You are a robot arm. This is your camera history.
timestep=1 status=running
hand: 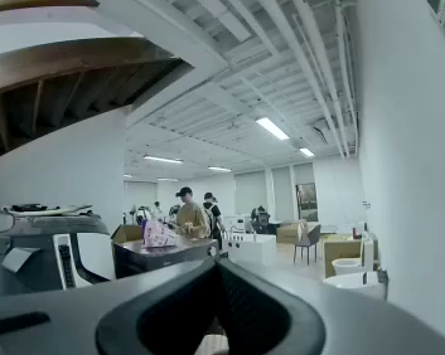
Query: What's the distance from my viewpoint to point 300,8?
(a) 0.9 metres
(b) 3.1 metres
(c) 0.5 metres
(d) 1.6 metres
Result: a
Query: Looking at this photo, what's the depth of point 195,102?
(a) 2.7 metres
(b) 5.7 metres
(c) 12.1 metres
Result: a
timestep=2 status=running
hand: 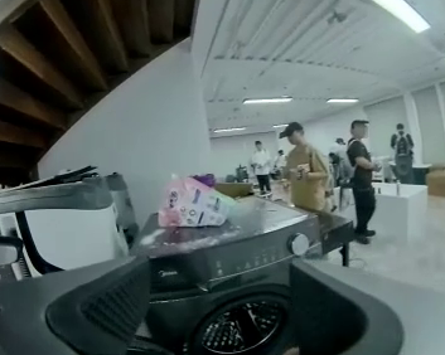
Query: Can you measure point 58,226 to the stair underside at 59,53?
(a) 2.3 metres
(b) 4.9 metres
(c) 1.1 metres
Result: c
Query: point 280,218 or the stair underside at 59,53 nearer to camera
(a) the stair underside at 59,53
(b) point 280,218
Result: b
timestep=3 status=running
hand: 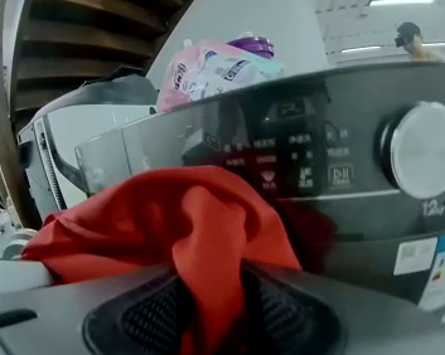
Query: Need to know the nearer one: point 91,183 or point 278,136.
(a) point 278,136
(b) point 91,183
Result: a
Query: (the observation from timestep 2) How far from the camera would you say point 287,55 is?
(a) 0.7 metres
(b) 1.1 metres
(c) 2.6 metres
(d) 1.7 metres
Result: c
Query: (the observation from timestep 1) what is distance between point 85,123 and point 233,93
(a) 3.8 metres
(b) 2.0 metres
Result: b
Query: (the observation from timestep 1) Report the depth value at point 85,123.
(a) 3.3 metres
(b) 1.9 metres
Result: b
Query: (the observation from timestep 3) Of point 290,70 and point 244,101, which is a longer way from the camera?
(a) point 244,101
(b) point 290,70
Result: b
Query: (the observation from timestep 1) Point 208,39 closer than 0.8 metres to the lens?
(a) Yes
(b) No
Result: b
